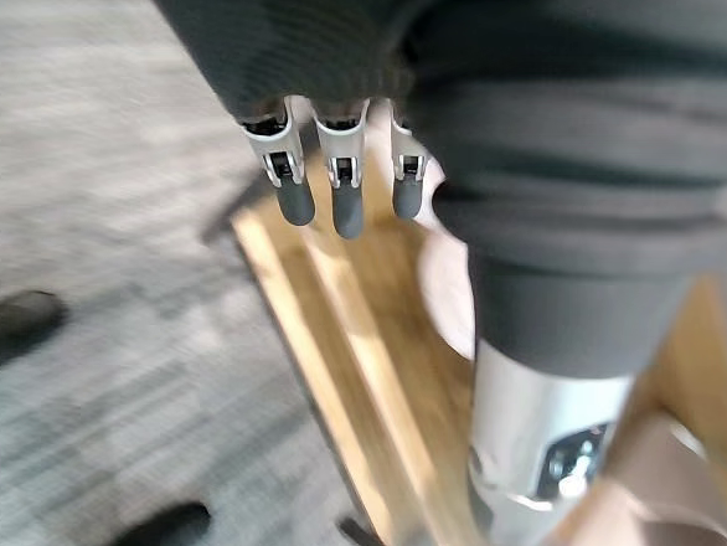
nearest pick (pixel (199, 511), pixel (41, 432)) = pixel (41, 432)
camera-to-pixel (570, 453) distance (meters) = 0.065
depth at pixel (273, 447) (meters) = 0.572
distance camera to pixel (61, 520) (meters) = 0.435
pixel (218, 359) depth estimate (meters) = 0.545
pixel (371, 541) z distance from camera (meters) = 0.558
